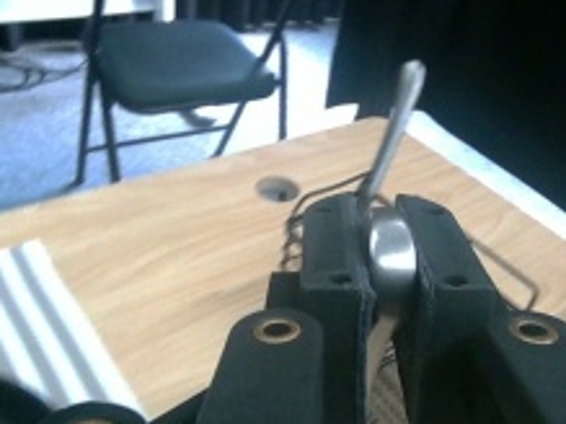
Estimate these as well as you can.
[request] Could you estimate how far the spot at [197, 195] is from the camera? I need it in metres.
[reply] about 0.610 metres
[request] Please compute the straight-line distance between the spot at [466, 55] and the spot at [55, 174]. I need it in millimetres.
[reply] about 1203 millimetres
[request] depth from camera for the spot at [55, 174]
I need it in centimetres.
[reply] about 160.0 centimetres
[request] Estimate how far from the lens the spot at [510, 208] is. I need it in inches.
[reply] about 26.2 inches
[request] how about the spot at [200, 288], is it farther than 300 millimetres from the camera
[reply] yes
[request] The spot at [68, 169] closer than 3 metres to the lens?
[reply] yes
